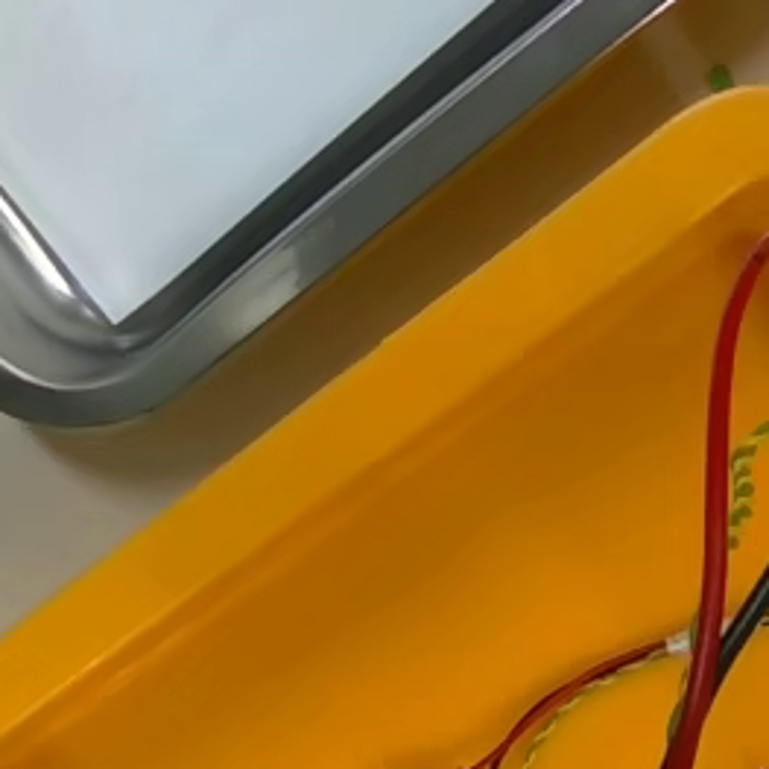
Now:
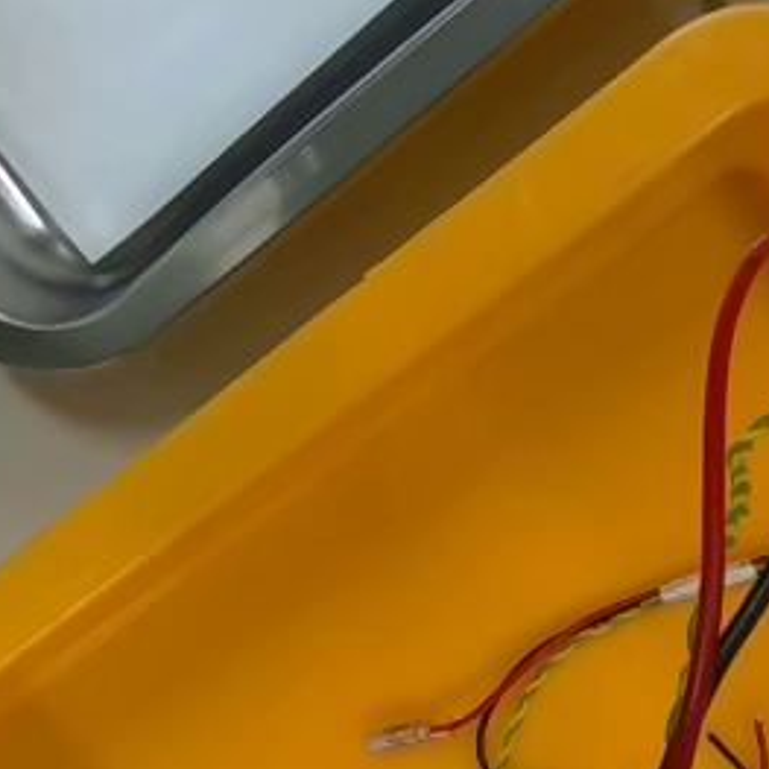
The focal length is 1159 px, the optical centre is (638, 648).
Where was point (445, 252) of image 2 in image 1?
[461, 319]
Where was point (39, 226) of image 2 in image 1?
[63, 288]
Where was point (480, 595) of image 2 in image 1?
[490, 645]
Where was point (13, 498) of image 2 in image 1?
[33, 550]
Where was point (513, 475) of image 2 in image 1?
[523, 528]
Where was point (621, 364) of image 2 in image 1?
[629, 421]
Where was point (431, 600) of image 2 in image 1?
[441, 651]
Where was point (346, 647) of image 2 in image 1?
[358, 696]
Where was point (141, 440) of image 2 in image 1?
[160, 493]
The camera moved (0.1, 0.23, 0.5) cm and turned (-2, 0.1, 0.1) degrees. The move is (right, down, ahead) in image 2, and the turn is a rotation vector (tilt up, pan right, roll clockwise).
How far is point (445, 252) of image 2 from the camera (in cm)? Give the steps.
Same point in image 1: (461, 319)
Lens distortion: small
Corrected for the turn = (461, 319) rotated by (2, -0.1, -0.1) degrees = (456, 275)
Shift in y = 275 - 252 = 23 px
Pixels from centre = 275 - 648 = -373 px
Depth = (focal length * move down - pixels from centre * move ahead) / shift = (1159 * 0.23 - (-373) * 0.5) / 23 = (266.57 - (-186.5)) / 23 = 453.07 / 23 = 19.7 cm
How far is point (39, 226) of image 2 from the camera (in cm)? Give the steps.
Same point in image 1: (63, 288)
Lens distortion: too large to triangulate
Depth by eye: about 26.0 cm
